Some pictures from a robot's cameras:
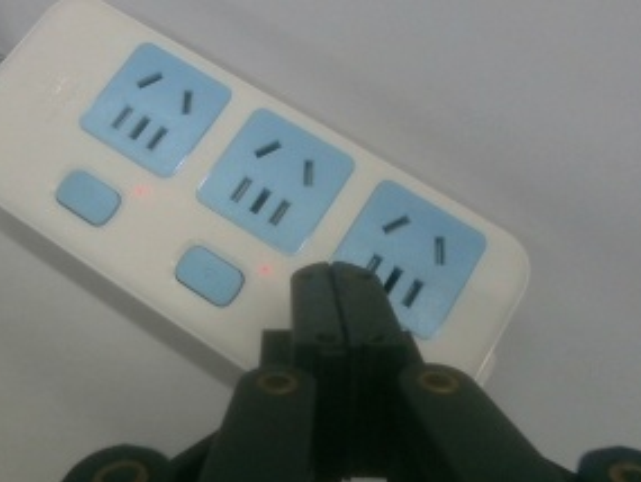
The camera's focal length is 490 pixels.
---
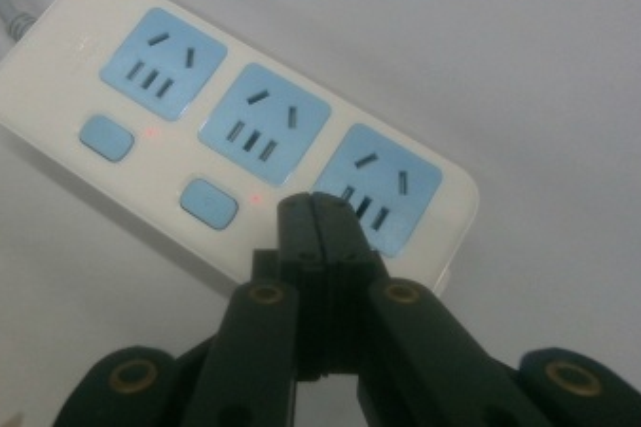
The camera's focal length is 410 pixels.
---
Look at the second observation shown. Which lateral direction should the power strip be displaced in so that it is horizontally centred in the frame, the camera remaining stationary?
right
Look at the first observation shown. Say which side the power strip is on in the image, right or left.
left
